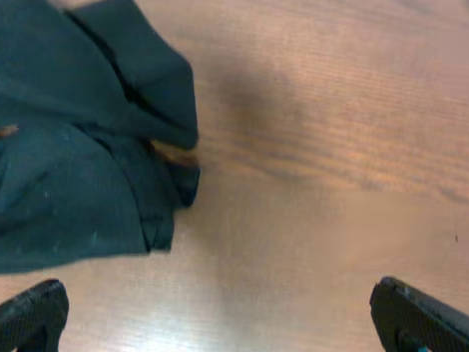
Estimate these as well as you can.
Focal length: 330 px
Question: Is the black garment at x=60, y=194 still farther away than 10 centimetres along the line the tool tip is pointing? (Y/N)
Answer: Y

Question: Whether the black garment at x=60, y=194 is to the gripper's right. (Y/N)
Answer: N

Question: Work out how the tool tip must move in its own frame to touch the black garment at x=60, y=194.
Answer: 13.7 centimetres left; 6.0 centimetres down; 17.2 centimetres forward

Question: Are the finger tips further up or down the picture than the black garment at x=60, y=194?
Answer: down

